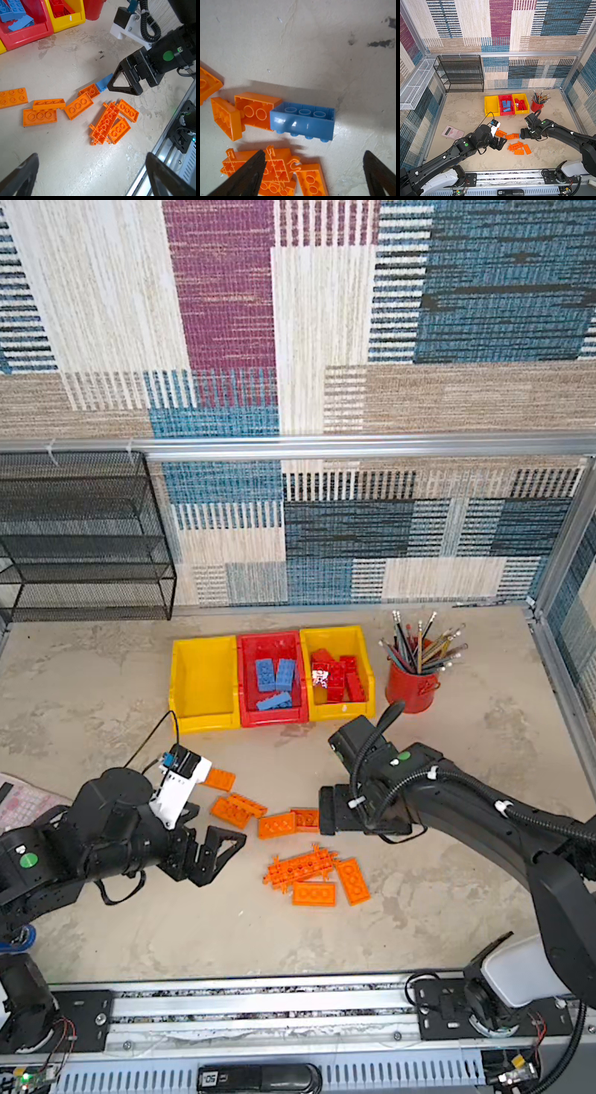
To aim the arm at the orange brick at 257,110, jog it 2.4 inches left and 0.8 inches up.
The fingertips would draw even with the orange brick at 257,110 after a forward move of 1.7 inches.
